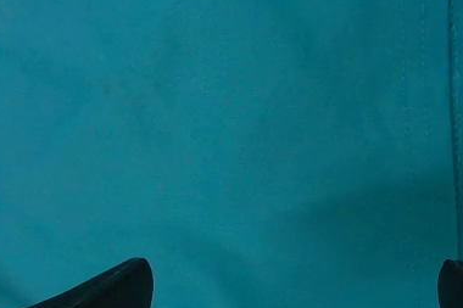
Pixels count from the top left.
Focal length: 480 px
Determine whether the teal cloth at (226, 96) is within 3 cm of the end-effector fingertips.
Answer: no
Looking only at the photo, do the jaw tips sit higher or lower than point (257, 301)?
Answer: higher
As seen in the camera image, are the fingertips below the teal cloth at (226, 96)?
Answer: yes
